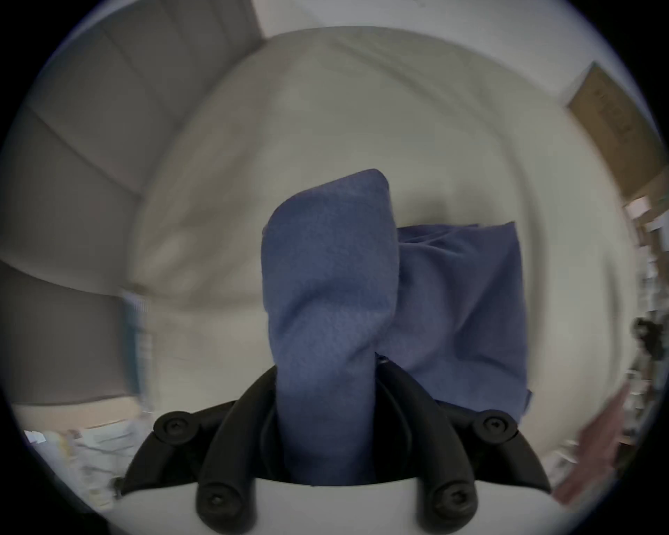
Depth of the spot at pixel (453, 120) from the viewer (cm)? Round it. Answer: 26 centimetres
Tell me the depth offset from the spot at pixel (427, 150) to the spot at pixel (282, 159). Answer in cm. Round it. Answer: -4 centimetres
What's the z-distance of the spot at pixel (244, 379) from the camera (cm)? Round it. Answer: 13 centimetres
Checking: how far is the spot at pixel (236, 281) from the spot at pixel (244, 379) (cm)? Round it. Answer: 8 centimetres
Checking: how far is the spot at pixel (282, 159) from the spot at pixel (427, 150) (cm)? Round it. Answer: 18 centimetres
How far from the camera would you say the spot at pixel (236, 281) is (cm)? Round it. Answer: 14 centimetres
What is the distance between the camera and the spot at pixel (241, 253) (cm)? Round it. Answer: 14 centimetres
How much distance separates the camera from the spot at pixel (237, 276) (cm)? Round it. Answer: 14 centimetres
